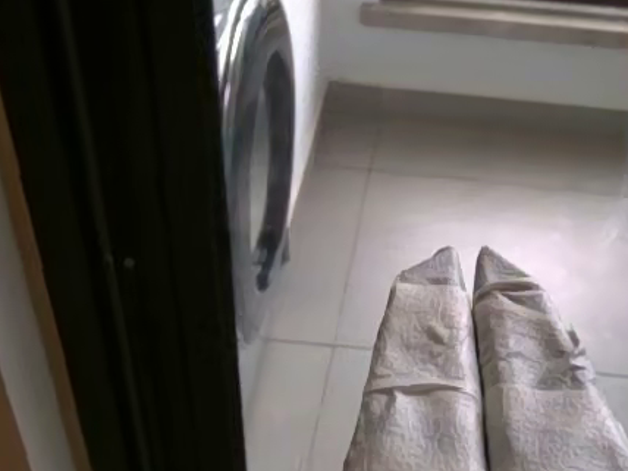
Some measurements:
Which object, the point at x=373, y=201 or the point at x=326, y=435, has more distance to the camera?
the point at x=373, y=201
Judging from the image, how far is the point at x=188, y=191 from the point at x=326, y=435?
0.85 m
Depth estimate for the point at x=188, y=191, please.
0.75 m
